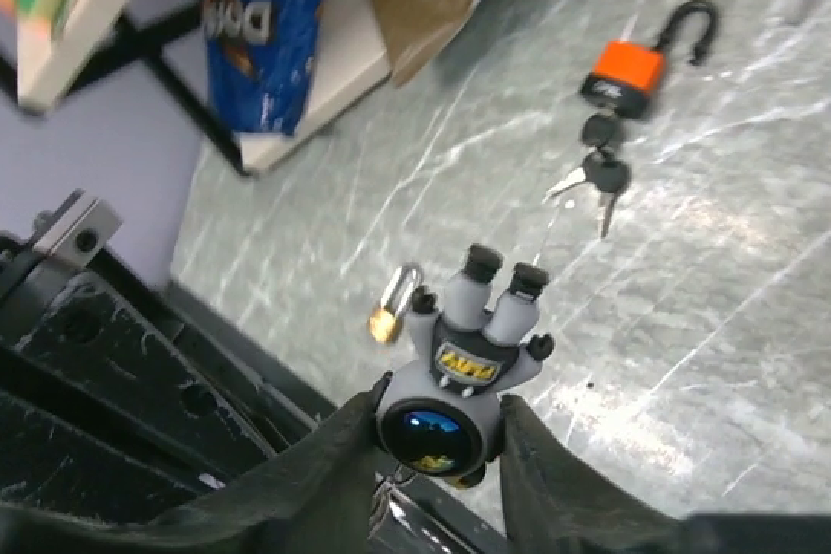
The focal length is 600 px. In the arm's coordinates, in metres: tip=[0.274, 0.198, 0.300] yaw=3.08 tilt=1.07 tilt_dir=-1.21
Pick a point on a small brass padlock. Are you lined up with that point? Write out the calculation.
Small brass padlock: at (384, 323)
Going straight down, the gripper lands at: (438, 406)
Error right in the picture ≈ -0.286 m
Error up in the picture ≈ 0.047 m
Picture right, in the arm's axes = (cos(yaw), sin(yaw)) = (cos(3.08), sin(3.08)) = (-0.998, 0.062)
Picture up, in the arm's axes = (-sin(yaw), cos(yaw)) = (-0.062, -0.998)
Move = error right × picture right + error up × picture up = -0.286 × (-0.998, 0.062) + 0.047 × (-0.062, -0.998) = (0.283, -0.065) m
Goal = tip + move = (0.274, 0.198) + (0.283, -0.065) = (0.557, 0.133) m
Length of the move = √(0.283² + (-0.065)²) = 0.290 m
Lined up (within 0.02 m)? 0.290 ≥ 0.02, so no
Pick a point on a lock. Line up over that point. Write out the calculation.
Lock: at (623, 78)
Going straight down, the gripper lands at: (438, 406)
Error right in the picture ≈ -0.056 m, after correcting for the viewing angle (in raw pixels, the point is right of the landing spot)
Error up in the picture ≈ 0.202 m
Picture right, in the arm's axes = (cos(yaw), sin(yaw)) = (cos(3.08), sin(3.08)) = (-0.998, 0.062)
Picture up, in the arm's axes = (-sin(yaw), cos(yaw)) = (-0.062, -0.998)
Move = error right × picture right + error up × picture up = -0.056 × (-0.998, 0.062) + 0.202 × (-0.062, -0.998) = (0.043, -0.205) m
Goal = tip + move = (0.274, 0.198) + (0.043, -0.205) = (0.317, -0.007) m
Length of the move = √(0.043² + (-0.205)²) = 0.209 m
Lined up before moving (within 0.02 m)? 0.209 ≥ 0.02, so no
